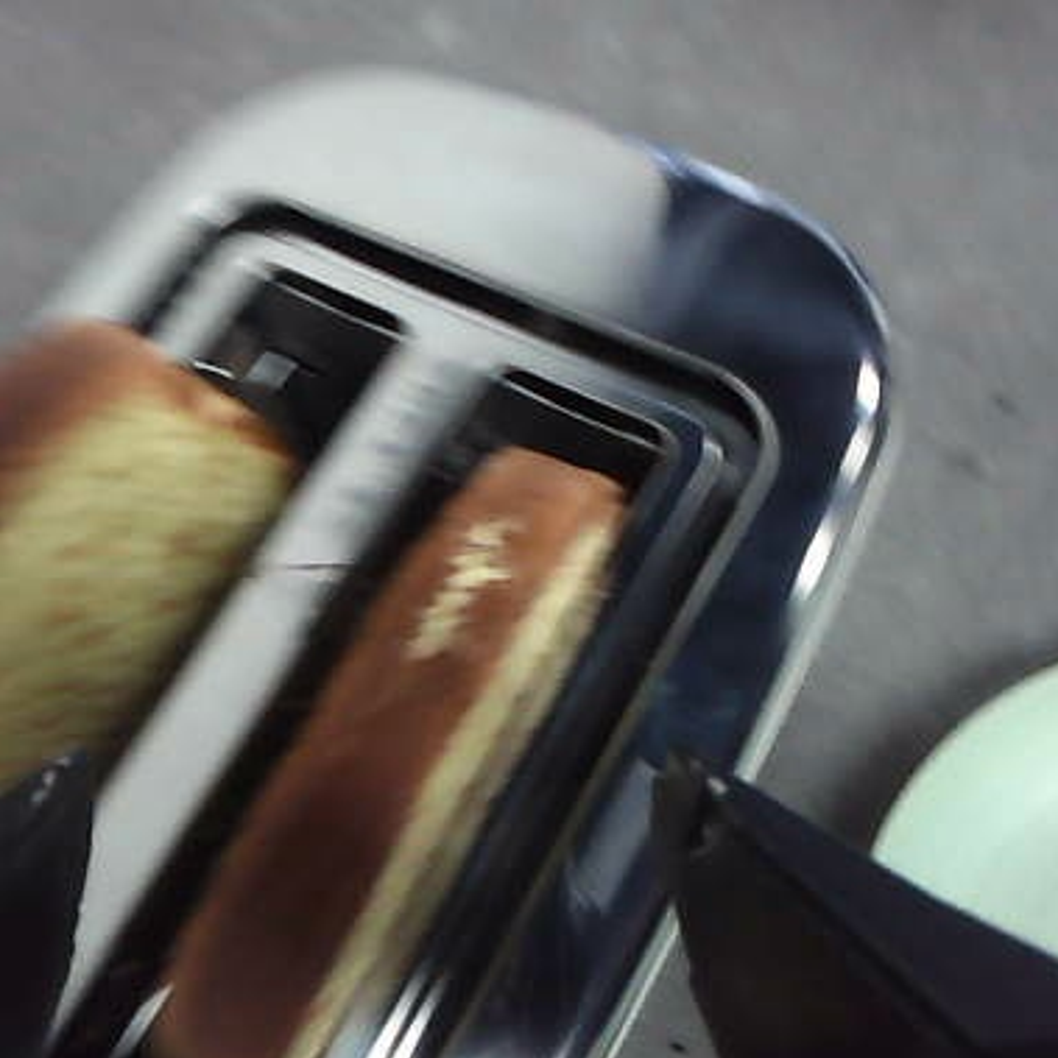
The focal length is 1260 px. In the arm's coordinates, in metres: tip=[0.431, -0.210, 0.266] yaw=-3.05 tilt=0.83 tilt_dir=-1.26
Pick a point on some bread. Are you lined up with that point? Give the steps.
Bread: pixel (6, 604)
Where the gripper would land, going straight down: (486, 901)
Gap right in the image ≈ -0.072 m
Gap up in the image ≈ 0.047 m
Image right, in the arm's axes = (cos(yaw), sin(yaw)) = (cos(-3.05), sin(-3.05)) = (-0.996, -0.091)
Image up, in the arm's axes = (-sin(yaw), cos(yaw)) = (0.091, -0.996)
Move = gap right * image right + gap up * image up = -0.072 * (-0.996, -0.091) + 0.047 * (0.091, -0.996) = (0.076, -0.040) m
Target = tip + move = (0.431, -0.210) + (0.076, -0.040) = (0.507, -0.250) m
Length of the move = sqrt(0.076^2 + (-0.040)^2) = 0.086 m
Lined up (within 0.02 m)? 0.086 >= 0.02, so no
